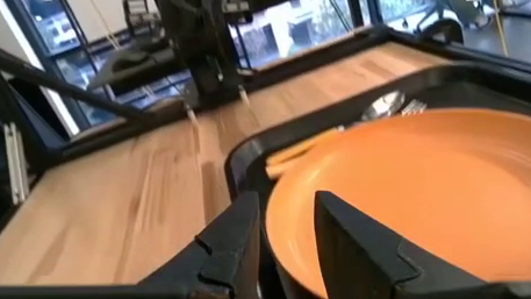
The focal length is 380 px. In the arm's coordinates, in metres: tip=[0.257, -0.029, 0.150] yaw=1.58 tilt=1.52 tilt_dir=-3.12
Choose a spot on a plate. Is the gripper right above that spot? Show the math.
Plate: at (488, 185)
Spot straight below the gripper: below the picture
Error right in the picture ≈ 0.147 m
Error up in the picture ≈ 0.183 m
Picture right, in the arm's axes = (cos(yaw), sin(yaw)) = (cos(1.58), sin(1.58)) = (-0.009, 1.000)
Picture up, in the arm's axes = (-sin(yaw), cos(yaw)) = (-1.000, -0.009)
Move = error right * picture right + error up * picture up = 0.147 * (-0.009, 1.000) + 0.183 * (-1.000, -0.009) = (-0.184, 0.145) m
Target = tip + move = (0.257, -0.029) + (-0.184, 0.145) = (0.073, 0.116) m
Distance to move = sqrt((-0.184)^2 + 0.145^2) = 0.234 m
Lined up (within 0.02 m)? 0.234 >= 0.02, so no
